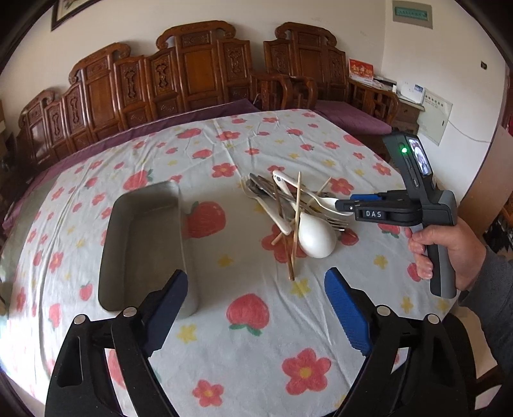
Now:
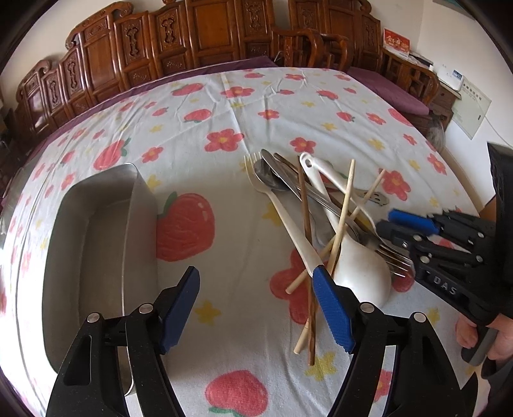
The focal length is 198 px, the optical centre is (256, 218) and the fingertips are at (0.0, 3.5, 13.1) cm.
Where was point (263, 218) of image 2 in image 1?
[254, 210]
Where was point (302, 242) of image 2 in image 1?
[279, 220]
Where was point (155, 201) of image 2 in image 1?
[185, 206]
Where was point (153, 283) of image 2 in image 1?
[190, 250]
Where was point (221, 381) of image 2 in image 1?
[237, 302]
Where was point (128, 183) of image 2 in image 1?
[169, 193]
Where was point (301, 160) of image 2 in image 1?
[274, 178]
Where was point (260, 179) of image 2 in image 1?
[251, 190]
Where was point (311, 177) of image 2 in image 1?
[280, 187]
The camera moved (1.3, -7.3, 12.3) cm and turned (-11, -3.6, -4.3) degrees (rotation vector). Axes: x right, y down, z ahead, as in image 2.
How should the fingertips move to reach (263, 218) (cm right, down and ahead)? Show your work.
Match in image 1: (254, 210)
Lens distortion: small
With the camera's turn undone = (254, 210) rotated by (11, 3.6, 4.3) degrees = (269, 171)
Disparity in y = 171 - 218 = -47 px
Pixels from centre = 171 - 218 = -47 px
Depth = (focal length * move down - pixels from centre * move ahead) / disparity = (198 * (-7.3) - (-47) * 12.3) / (-47) = (-1445.4 - (-578.1)) / (-47) = -867.3 / (-47) = 18.5 cm
Right of the camera = (x - centre x) * depth / focal length = (263 - 256) * 18.5 / 198 = 0.7 cm
Down from the camera = (y - centre y) * depth / focal length = (218 - 218) * 18.5 / 198 = 0.0 cm
From the fingertips = (right, down, depth) - fingertips = (0.7, 0.0, 18.5) - (0.0, 3.5, 13.1) = (0.7, -3.5, 5.4) cm
Would closing now pinch that exact spot? no
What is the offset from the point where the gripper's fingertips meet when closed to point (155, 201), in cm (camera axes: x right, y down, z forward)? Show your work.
Match in image 1: (185, 206)
Lens distortion: too large to triangulate
Depth ≈ 19.7 cm
Right of the camera ≈ -11.1 cm
Down from the camera ≈ -1.8 cm
From the fingertips = (right, down, depth) - fingertips = (-11.1, -1.8, 19.7) - (0.0, 3.5, 13.1) = (-11.1, -5.3, 6.6) cm
Would closing now pinch that exact spot? no
